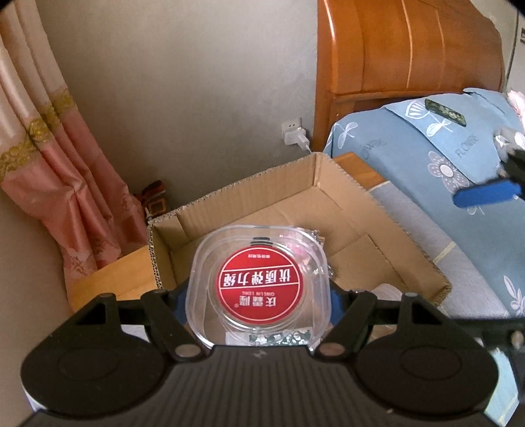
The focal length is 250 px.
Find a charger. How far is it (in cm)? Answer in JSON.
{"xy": [295, 134], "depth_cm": 90.9}
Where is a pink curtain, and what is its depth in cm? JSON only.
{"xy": [59, 171], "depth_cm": 35.4}
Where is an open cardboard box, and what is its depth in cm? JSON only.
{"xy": [331, 177], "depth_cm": 32.7}
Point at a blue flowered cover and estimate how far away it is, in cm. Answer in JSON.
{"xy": [436, 157], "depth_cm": 56.7}
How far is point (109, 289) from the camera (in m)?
0.292
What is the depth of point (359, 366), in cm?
4.8
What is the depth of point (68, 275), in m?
0.478
